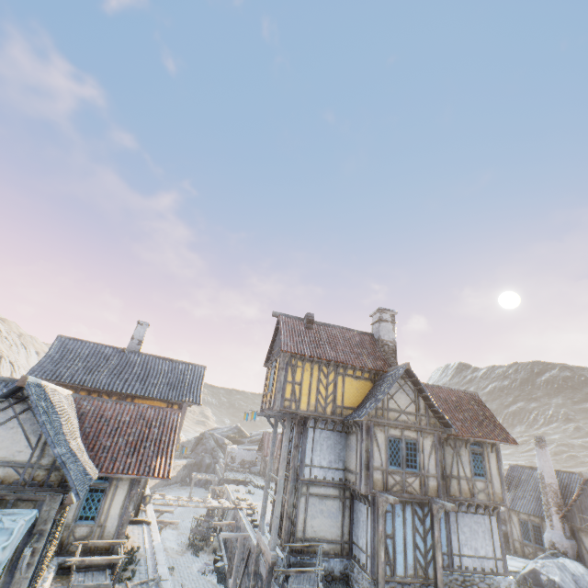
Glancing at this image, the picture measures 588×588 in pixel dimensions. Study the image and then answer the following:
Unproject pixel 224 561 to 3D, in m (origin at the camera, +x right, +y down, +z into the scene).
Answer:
(-5.04, 19.46, 21.36)

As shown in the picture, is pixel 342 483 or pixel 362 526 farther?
pixel 342 483

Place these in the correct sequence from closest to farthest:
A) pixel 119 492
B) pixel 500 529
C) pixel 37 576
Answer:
pixel 37 576
pixel 119 492
pixel 500 529

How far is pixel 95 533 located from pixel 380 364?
51.7 feet

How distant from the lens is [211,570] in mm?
20734

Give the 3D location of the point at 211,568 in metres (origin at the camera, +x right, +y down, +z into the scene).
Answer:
(-5.87, 19.57, 20.98)

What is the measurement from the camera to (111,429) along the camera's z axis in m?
14.6

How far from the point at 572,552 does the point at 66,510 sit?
2748cm

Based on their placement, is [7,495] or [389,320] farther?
[389,320]

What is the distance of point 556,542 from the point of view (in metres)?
18.5

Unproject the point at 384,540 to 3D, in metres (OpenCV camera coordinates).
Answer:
(3.91, 10.65, 12.69)

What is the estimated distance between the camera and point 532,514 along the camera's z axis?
2098 cm

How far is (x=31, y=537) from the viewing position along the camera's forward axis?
8.17 meters

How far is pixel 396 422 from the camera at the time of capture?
48.2 feet

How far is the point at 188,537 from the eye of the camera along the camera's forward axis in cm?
2462

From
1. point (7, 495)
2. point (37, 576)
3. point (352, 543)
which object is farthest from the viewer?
point (352, 543)

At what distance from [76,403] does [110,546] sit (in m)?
6.55

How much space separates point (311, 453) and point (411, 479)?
4.81 metres

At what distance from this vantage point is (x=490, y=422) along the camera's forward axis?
17.5 m

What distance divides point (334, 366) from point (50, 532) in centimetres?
1290

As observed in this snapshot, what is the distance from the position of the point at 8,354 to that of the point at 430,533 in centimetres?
8708

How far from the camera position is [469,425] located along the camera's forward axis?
16781mm

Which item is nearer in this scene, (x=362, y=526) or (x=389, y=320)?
(x=362, y=526)
